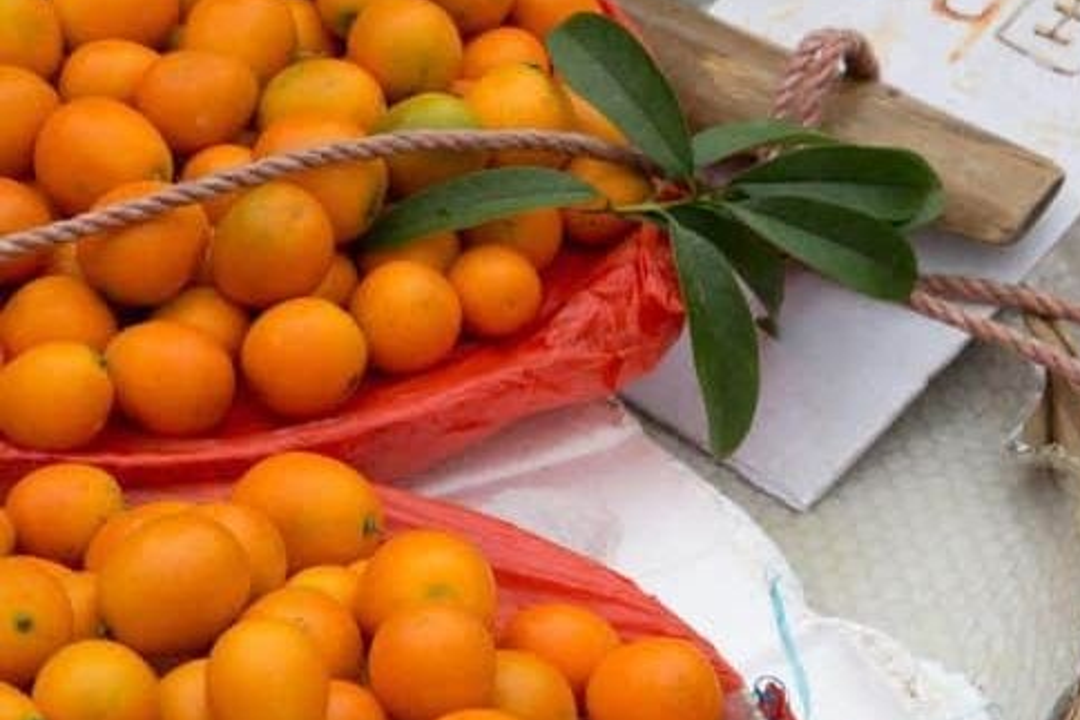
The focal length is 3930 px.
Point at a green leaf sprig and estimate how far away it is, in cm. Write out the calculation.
Position in the image: (710, 210)
Edge pixels: (393, 206), (911, 268)
Span in pixels = √((911 − 393)² + (268 − 206)²) = 522 px
True span ≈ 12.3 cm
Depth = focal length × true span ÷ span in pixels = 3930 × 12.3 ÷ 522 = 92.6 cm
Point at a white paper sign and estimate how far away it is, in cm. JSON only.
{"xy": [994, 39], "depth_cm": 104.6}
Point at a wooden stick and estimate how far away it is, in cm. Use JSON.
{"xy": [855, 112], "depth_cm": 98.8}
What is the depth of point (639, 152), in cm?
92.8
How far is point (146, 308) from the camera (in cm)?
90.5
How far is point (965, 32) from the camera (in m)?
1.052
